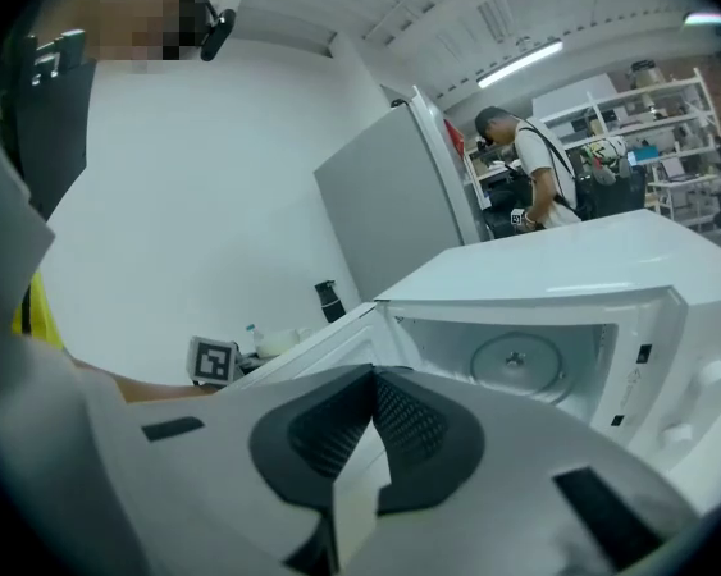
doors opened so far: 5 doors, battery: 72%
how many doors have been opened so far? 5 doors
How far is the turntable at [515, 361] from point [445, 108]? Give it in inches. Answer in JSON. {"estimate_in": 147.7}
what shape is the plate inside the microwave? round
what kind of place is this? a workshop or lab-like room
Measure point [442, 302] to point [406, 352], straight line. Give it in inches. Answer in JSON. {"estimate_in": 5.8}
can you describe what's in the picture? a gripper is in front of an open white microwave, with a man in a cap standing by some shelves in the background.
